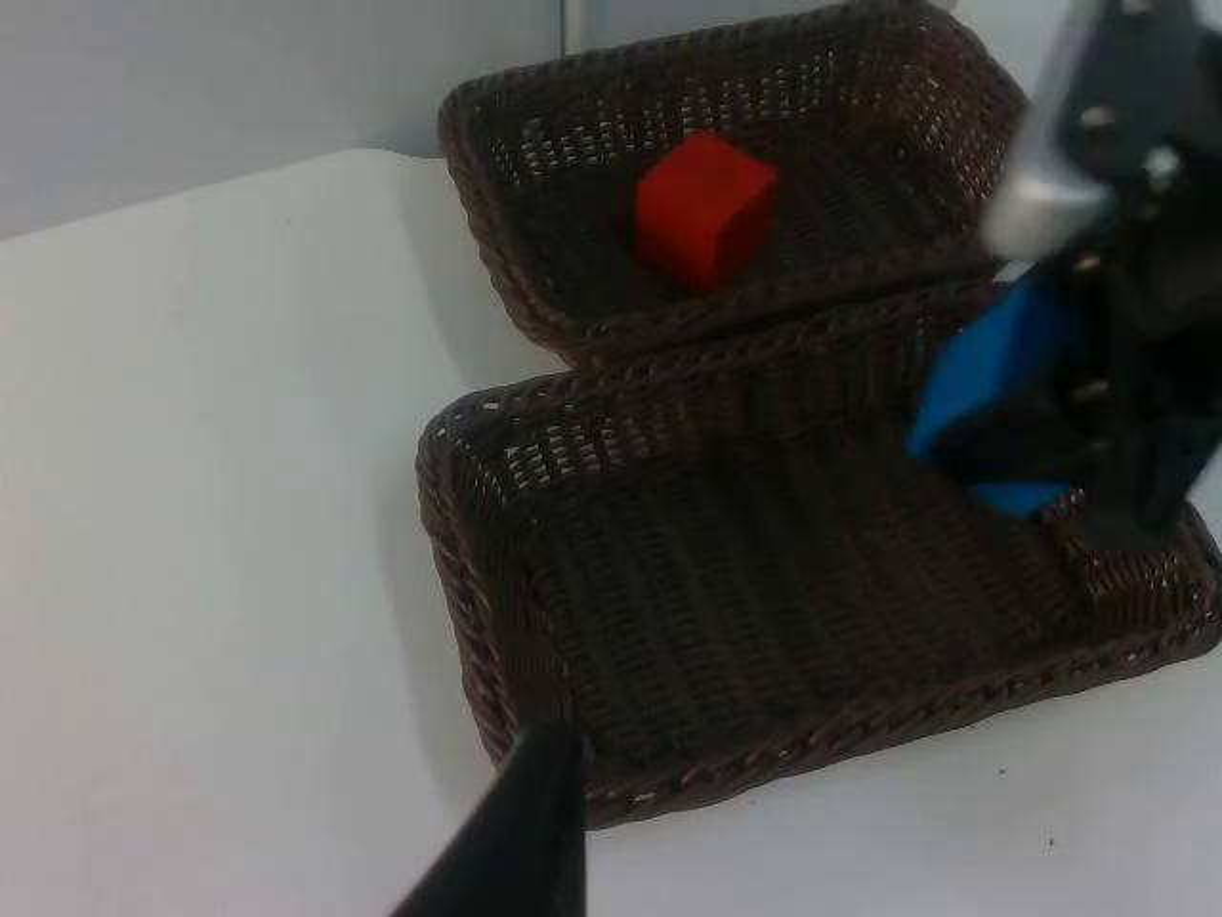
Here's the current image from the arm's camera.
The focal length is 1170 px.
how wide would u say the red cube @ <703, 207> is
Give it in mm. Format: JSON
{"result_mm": 71}
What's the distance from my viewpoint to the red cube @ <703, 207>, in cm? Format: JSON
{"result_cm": 56}
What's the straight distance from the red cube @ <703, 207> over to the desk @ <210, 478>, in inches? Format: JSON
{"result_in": 10}
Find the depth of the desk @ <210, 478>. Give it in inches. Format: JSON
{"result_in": 22}
